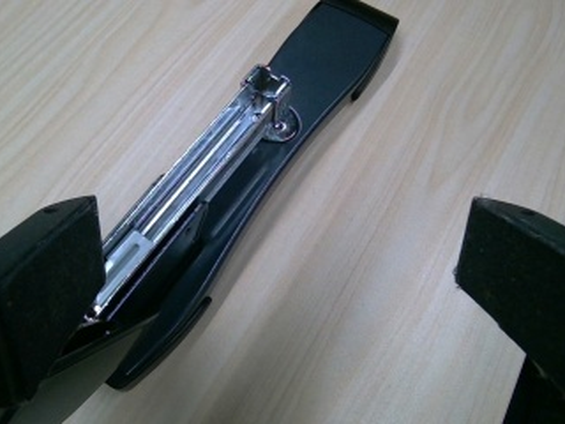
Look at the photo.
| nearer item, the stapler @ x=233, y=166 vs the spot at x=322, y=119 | the stapler @ x=233, y=166 |
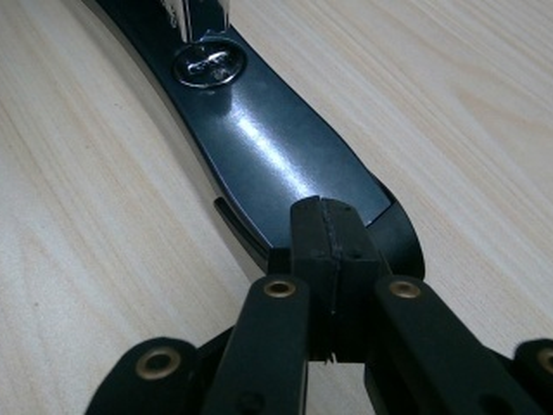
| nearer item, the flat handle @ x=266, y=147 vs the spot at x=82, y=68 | the flat handle @ x=266, y=147 |
